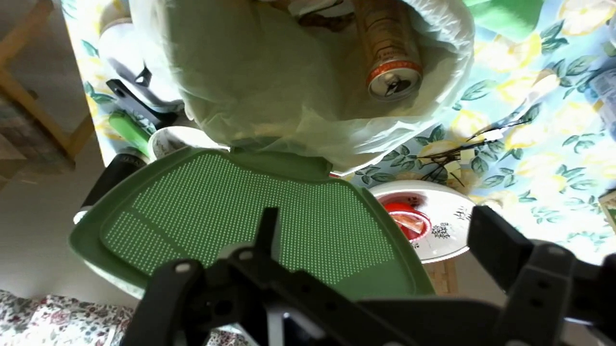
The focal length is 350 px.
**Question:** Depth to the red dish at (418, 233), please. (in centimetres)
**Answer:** That's 82.4 cm.

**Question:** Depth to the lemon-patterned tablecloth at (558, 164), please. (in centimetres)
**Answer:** That's 69.5 cm.

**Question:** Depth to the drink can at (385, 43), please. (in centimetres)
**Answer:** That's 34.7 cm.

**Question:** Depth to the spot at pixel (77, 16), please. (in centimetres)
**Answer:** That's 53.2 cm.

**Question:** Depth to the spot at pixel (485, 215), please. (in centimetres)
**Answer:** That's 14.5 cm.

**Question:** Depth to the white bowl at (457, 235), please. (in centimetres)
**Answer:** That's 84.9 cm.

